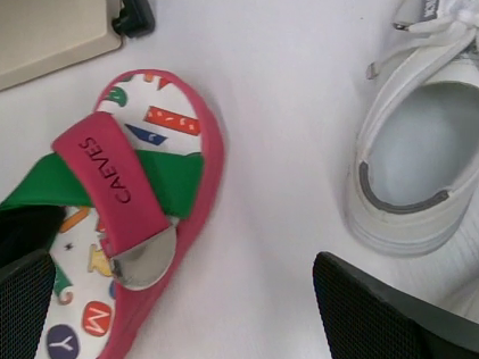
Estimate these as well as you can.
After rotating the photo 90 degrees clockwise, is the white shoe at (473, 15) higher or lower than the floor flip-flop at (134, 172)?
=> lower
Taking max over x of the image's centre point and the floor flip-flop, which would be picked, the object or the centre?
=> the centre
Viewing the camera frame correctly, on which side of the gripper is the white shoe, left or right?
=> right
